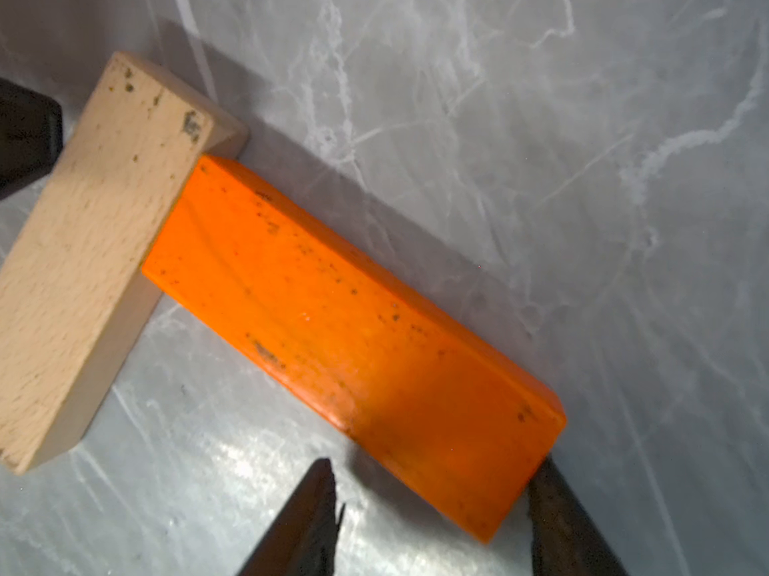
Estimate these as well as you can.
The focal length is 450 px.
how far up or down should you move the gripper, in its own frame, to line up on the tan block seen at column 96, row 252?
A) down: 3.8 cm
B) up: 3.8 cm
B)
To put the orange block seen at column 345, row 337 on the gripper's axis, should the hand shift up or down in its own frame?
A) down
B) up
B)
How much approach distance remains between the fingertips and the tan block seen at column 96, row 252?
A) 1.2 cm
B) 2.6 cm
B)
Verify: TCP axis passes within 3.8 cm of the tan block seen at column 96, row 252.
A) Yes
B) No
B)
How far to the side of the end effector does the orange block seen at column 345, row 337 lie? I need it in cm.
Left: 1.9 cm
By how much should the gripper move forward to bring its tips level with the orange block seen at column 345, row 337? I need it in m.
0.011 m
